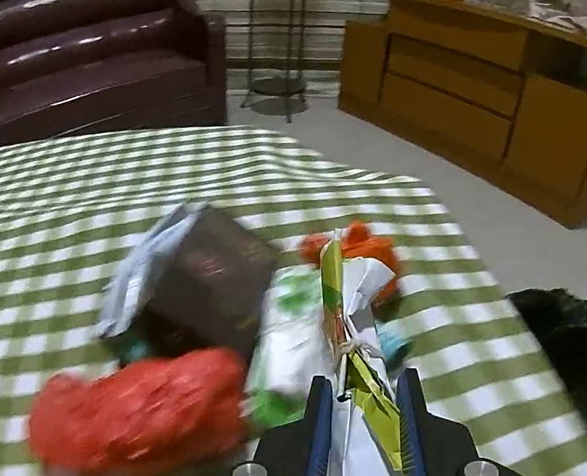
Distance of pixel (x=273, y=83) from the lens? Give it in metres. 2.2 meters
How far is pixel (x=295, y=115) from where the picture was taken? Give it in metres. 2.2 meters
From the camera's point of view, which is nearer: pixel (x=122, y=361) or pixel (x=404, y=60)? pixel (x=122, y=361)
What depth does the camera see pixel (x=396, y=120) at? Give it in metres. 2.0 meters
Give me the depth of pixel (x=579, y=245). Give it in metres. 1.3 meters
